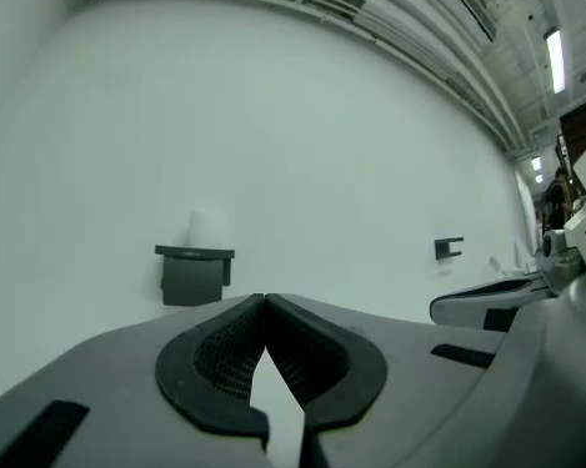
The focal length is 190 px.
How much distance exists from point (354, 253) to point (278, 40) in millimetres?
1060

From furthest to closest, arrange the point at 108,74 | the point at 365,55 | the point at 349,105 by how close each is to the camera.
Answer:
1. the point at 365,55
2. the point at 349,105
3. the point at 108,74

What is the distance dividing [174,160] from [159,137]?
0.094 metres

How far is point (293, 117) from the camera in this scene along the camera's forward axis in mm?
625

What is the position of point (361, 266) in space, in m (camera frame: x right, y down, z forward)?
(0.242, 0.117, 0.673)

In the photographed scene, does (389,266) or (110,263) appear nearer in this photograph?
(110,263)

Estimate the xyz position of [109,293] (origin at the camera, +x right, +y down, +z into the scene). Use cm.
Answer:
(-45.7, 17.8, 34.9)

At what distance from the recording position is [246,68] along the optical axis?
0.568m

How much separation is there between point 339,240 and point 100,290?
721 millimetres

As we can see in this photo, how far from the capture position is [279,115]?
23.68 inches

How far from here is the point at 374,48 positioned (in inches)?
37.60

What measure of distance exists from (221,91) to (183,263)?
1.939 feet

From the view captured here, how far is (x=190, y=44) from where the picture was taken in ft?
1.542

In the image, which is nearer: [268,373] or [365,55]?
[268,373]

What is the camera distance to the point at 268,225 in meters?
0.547

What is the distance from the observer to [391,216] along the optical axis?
2.517 feet

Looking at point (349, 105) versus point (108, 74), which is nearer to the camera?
point (108, 74)

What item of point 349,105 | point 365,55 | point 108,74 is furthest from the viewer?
point 365,55

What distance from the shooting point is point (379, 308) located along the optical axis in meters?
0.693

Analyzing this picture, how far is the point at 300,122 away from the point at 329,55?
0.618 m

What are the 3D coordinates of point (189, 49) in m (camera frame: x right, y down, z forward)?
(-0.393, -0.743, 0.468)

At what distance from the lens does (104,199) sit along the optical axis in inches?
13.87

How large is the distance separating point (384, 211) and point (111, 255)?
0.930 m
